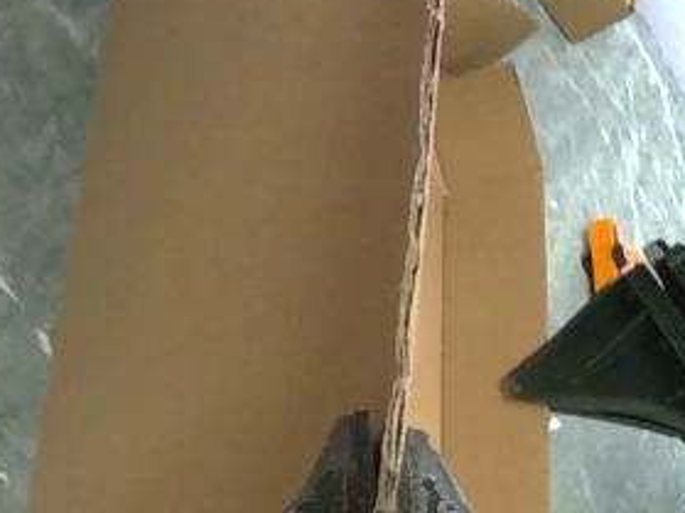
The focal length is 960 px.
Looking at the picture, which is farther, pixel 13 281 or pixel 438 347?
pixel 438 347

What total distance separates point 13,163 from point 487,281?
233mm

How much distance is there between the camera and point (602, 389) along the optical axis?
1.364 feet

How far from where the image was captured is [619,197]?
66.4 centimetres

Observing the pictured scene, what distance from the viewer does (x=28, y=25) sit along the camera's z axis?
392mm

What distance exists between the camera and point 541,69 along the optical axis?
0.646 metres

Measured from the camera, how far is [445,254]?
50.7cm

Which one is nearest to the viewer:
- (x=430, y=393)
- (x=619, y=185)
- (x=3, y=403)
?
(x=3, y=403)

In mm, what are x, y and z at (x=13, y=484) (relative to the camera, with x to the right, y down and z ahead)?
(-112, 78, 329)

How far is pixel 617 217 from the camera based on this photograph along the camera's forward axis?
2.141 ft

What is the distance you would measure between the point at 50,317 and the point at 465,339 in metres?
0.208

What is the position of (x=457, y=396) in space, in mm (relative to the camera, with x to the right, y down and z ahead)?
(57, 69, 466)

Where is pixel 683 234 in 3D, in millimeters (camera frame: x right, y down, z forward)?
(258, -17, 714)

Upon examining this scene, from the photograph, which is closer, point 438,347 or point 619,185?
point 438,347

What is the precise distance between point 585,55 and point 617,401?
353 millimetres

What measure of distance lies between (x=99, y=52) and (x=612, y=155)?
39.5 cm

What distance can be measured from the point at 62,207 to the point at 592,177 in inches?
15.35

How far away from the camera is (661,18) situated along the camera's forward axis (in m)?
0.821

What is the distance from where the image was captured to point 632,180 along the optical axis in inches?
26.96

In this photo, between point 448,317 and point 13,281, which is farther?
point 448,317

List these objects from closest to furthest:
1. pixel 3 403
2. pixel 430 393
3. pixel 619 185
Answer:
pixel 3 403
pixel 430 393
pixel 619 185

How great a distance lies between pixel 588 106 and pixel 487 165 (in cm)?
19.2

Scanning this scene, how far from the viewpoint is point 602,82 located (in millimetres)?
696
